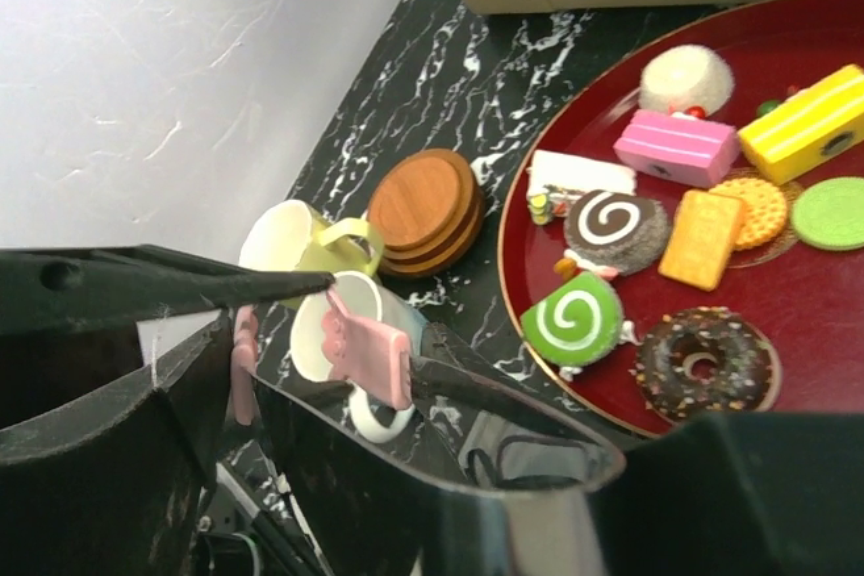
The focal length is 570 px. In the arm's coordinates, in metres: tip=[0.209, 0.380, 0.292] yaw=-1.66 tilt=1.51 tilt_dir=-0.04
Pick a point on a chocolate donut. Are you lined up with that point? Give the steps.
Chocolate donut: pixel (698, 333)
Where the gripper would land, going straight down: (360, 357)
Gap right in the picture ~ 0.058 m
Gap up in the picture ~ 0.079 m
Picture right, in the arm's axes = (cos(yaw), sin(yaw)) = (cos(-1.66), sin(-1.66)) = (-0.089, -0.996)
Picture up, in the arm's axes = (-sin(yaw), cos(yaw)) = (0.996, -0.089)
Move = gap right * picture right + gap up * picture up = 0.058 * (-0.089, -0.996) + 0.079 * (0.996, -0.089) = (0.074, -0.065) m
Goal = tip + move = (0.209, 0.380) + (0.074, -0.065) = (0.283, 0.315) m
Length of the move = sqrt(0.074**2 + (-0.065)**2) = 0.098 m
Lined up (within 0.02 m)? 0.098 >= 0.02, so no
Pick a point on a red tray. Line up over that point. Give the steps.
Red tray: pixel (822, 300)
Where the gripper would land, going straight down: (360, 357)
Gap right in the picture ~ 0.117 m
Gap up in the picture ~ 0.090 m
Picture right, in the arm's axes = (cos(yaw), sin(yaw)) = (cos(-1.66), sin(-1.66)) = (-0.089, -0.996)
Picture up, in the arm's axes = (-sin(yaw), cos(yaw)) = (0.996, -0.089)
Move = gap right * picture right + gap up * picture up = 0.117 * (-0.089, -0.996) + 0.090 * (0.996, -0.089) = (0.079, -0.125) m
Goal = tip + move = (0.209, 0.380) + (0.079, -0.125) = (0.288, 0.255) m
Length of the move = sqrt(0.079**2 + (-0.125)**2) = 0.148 m
Lined up to begin with (within 0.02 m)? 0.148 >= 0.02, so no
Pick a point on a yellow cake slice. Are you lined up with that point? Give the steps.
Yellow cake slice: pixel (838, 112)
Where the gripper would land, going straight down: (360, 357)
Gap right in the picture ~ 0.166 m
Gap up in the picture ~ 0.180 m
Picture right, in the arm's axes = (cos(yaw), sin(yaw)) = (cos(-1.66), sin(-1.66)) = (-0.089, -0.996)
Picture up, in the arm's axes = (-sin(yaw), cos(yaw)) = (0.996, -0.089)
Move = gap right * picture right + gap up * picture up = 0.166 * (-0.089, -0.996) + 0.180 * (0.996, -0.089) = (0.165, -0.181) m
Goal = tip + move = (0.209, 0.380) + (0.165, -0.181) = (0.374, 0.199) m
Length of the move = sqrt(0.165**2 + (-0.181)**2) = 0.245 m
Lined up (within 0.02 m)? 0.245 >= 0.02, so no
